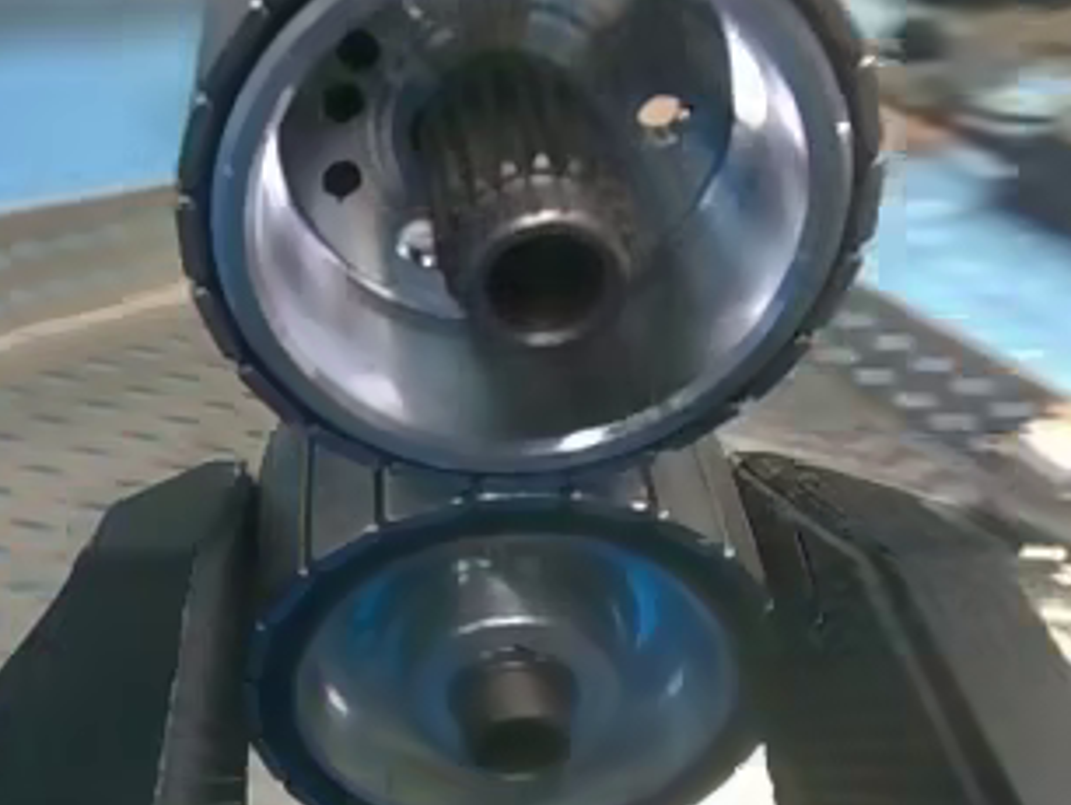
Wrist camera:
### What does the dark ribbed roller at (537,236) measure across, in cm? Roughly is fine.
About 1 centimeter, judging by the image.

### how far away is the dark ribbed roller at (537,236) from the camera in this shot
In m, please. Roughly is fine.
It's 0.08 meters away.

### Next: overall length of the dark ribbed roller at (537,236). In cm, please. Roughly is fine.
I'd put the dark ribbed roller at (537,236) at 2 centimeters.

